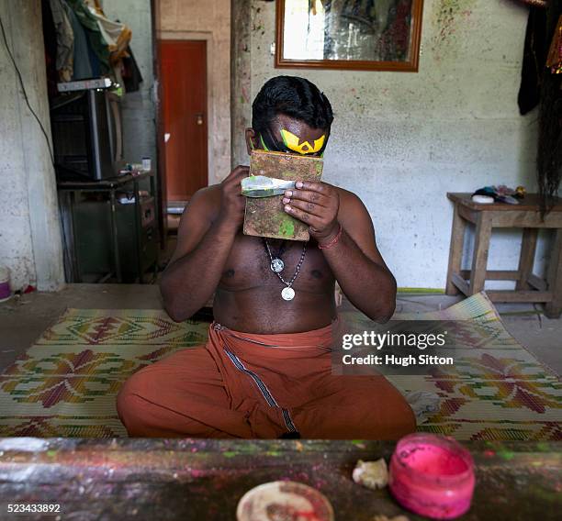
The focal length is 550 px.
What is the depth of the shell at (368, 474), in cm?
100.3
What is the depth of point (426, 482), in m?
0.934
